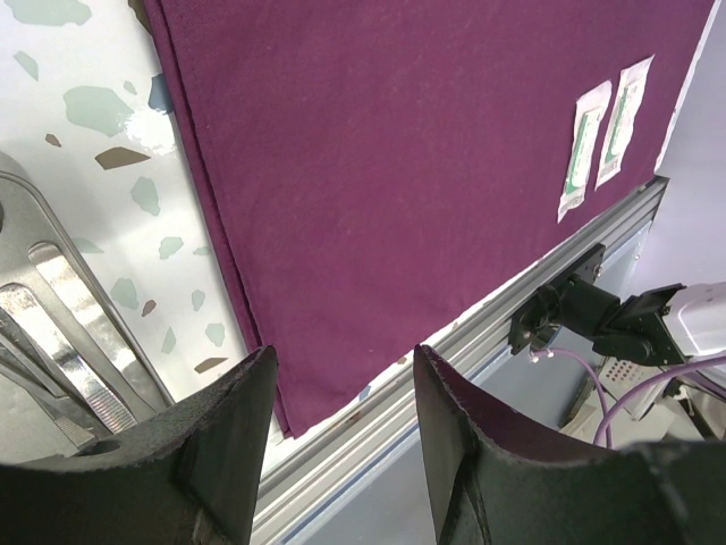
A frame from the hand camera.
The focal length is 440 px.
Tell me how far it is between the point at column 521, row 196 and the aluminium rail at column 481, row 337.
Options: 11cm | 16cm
16cm
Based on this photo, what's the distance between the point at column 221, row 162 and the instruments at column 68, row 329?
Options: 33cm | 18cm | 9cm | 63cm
9cm
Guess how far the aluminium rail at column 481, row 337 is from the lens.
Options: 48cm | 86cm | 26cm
48cm
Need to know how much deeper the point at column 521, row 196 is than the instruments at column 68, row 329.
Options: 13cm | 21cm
21cm
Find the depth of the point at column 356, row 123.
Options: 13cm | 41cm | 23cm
23cm
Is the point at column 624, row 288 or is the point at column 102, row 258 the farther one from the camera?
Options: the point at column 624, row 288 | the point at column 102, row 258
the point at column 624, row 288
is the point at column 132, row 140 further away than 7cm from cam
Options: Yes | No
Yes
